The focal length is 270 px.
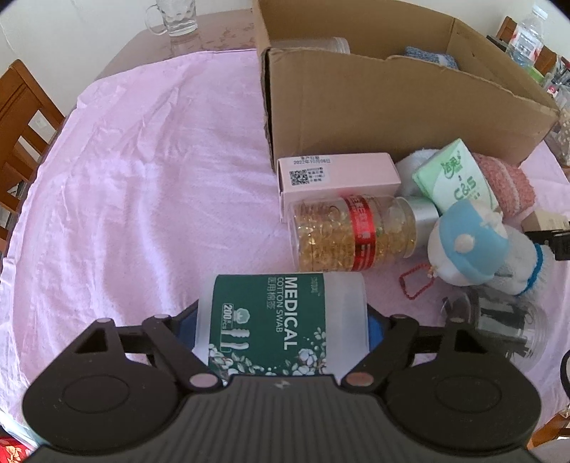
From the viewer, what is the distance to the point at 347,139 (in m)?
0.168

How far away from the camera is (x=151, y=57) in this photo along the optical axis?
0.337 metres

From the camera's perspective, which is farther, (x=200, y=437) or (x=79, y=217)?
(x=79, y=217)

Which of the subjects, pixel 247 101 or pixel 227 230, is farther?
pixel 247 101

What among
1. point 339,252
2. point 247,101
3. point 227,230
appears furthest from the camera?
point 247,101

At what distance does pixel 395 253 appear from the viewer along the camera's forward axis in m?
0.142

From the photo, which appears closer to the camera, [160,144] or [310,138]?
[310,138]

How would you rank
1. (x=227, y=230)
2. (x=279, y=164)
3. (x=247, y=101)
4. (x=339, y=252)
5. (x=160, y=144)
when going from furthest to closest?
(x=247, y=101), (x=160, y=144), (x=227, y=230), (x=279, y=164), (x=339, y=252)

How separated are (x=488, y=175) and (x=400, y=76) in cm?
11.3

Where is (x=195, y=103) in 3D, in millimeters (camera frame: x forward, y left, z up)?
(250, 93, 148)

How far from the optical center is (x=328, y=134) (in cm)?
16.4

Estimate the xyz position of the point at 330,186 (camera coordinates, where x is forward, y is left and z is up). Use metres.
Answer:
(0.153, -0.029, 0.032)

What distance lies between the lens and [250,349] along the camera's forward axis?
11.0cm

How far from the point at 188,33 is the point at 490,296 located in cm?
59.1

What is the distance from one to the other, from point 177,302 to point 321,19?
34.0 centimetres

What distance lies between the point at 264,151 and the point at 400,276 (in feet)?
0.478

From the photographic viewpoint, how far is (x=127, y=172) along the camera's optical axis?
20.8 cm

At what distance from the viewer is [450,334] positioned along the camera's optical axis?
0.076 m

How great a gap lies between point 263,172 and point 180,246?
0.085 meters

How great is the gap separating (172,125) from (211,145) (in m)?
0.059

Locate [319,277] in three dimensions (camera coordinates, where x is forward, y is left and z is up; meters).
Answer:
(0.126, -0.018, -0.018)

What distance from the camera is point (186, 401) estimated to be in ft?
0.166

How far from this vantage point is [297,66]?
11.7cm
